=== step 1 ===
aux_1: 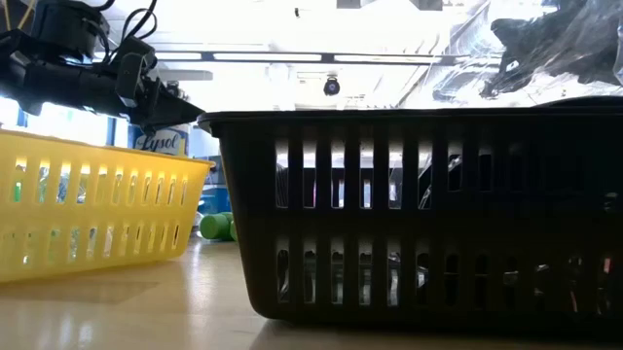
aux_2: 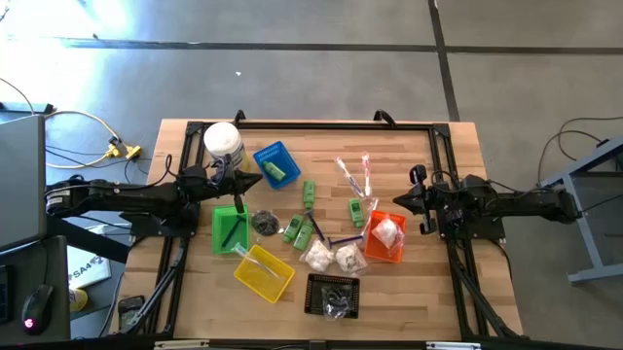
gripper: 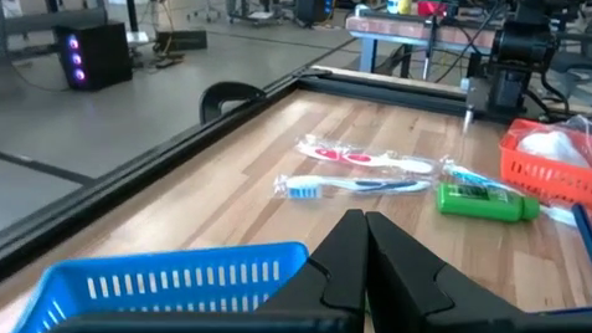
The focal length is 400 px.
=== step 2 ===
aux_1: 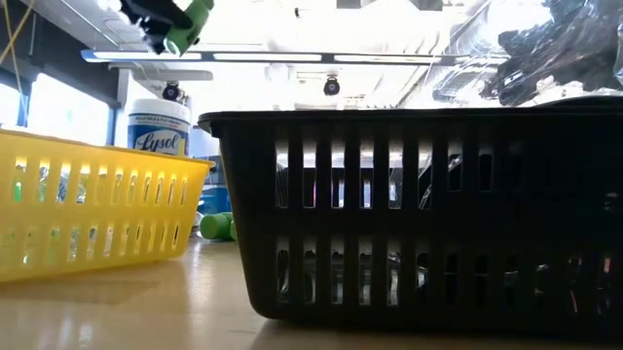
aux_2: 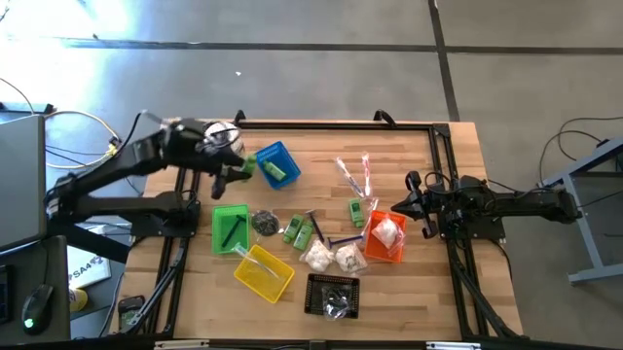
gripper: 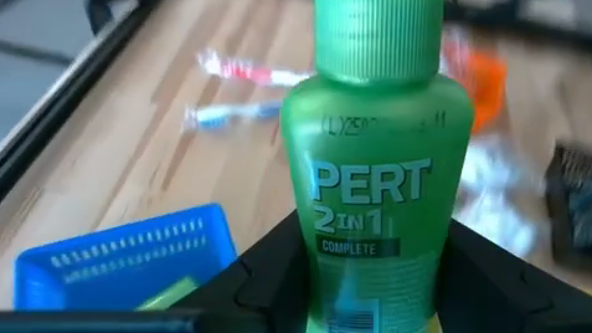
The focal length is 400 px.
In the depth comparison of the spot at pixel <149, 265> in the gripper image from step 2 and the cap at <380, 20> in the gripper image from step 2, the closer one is the cap at <380, 20> in the gripper image from step 2.
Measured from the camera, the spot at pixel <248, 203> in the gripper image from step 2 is 431 mm away.
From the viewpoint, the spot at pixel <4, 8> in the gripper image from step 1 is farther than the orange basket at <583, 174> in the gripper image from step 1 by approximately 2875 mm.
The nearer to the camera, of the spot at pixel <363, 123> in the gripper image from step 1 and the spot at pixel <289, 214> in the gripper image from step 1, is the spot at pixel <289, 214> in the gripper image from step 1.
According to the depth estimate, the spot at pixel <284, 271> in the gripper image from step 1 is 270 mm from the camera.
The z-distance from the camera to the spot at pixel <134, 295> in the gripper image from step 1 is 259 mm.
